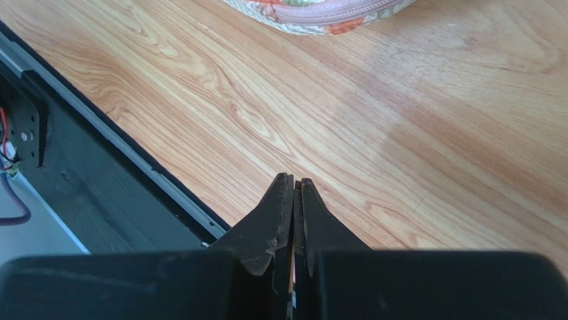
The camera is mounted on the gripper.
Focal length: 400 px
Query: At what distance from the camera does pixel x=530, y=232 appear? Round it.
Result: about 15 centimetres
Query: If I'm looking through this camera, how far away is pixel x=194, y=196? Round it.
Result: about 27 centimetres
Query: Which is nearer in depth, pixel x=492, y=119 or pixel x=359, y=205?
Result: pixel x=492, y=119
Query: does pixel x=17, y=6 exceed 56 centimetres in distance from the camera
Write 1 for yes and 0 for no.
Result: 0
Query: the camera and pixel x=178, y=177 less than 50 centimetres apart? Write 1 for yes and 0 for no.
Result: 1
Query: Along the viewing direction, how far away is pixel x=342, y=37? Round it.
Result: about 17 centimetres
